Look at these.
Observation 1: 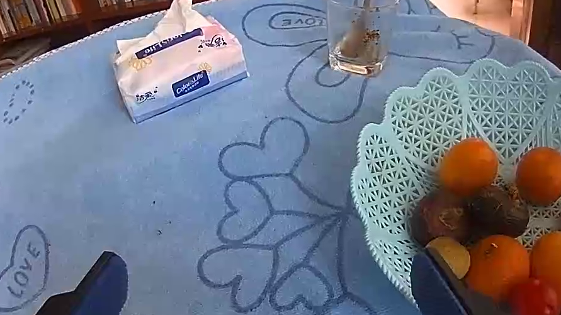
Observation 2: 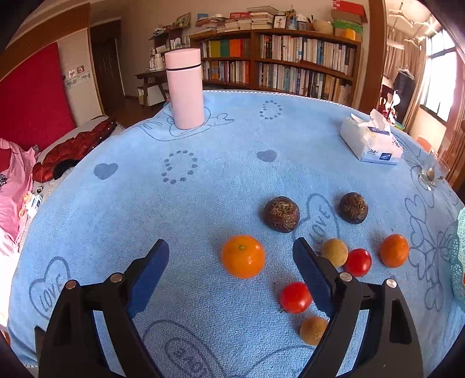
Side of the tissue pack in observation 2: right.
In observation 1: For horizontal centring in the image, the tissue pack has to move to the right.
